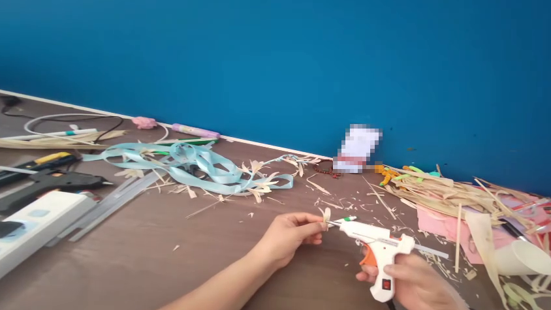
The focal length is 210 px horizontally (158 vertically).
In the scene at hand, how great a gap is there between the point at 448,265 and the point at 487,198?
259 millimetres

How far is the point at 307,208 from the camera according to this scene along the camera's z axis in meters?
0.402

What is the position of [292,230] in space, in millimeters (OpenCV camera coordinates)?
(23, 136, 280)

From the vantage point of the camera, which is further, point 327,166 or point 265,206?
point 327,166

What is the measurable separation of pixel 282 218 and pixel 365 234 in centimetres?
12.3

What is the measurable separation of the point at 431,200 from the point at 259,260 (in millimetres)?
406

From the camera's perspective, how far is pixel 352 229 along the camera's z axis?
0.898ft

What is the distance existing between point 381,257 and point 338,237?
0.127m

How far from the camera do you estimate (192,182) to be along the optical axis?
1.461 feet

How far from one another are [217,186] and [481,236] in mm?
543

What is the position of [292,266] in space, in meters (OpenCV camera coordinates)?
(0.027, 0.241, 0.327)

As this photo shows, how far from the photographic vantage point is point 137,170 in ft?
1.520

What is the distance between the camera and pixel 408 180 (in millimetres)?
459

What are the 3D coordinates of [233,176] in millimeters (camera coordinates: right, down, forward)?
(-81, 59, 463)

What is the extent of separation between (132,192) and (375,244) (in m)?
0.418

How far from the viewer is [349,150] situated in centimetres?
49.2

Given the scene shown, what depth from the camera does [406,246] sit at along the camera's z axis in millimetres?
235

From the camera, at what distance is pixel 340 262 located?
0.318m

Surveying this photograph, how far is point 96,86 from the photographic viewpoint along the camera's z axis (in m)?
1.159

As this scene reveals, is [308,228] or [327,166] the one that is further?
[327,166]
